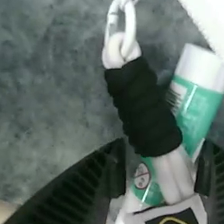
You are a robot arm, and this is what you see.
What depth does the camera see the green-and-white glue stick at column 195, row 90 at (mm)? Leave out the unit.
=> 126
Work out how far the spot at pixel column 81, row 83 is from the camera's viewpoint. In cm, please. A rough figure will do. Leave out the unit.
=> 14
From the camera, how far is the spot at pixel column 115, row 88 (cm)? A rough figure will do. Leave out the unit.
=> 12
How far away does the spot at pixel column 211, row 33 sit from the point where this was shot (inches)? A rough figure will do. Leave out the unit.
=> 5
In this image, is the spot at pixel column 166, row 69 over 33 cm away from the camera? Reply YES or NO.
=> NO.
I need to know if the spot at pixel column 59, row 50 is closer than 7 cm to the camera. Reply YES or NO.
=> NO.
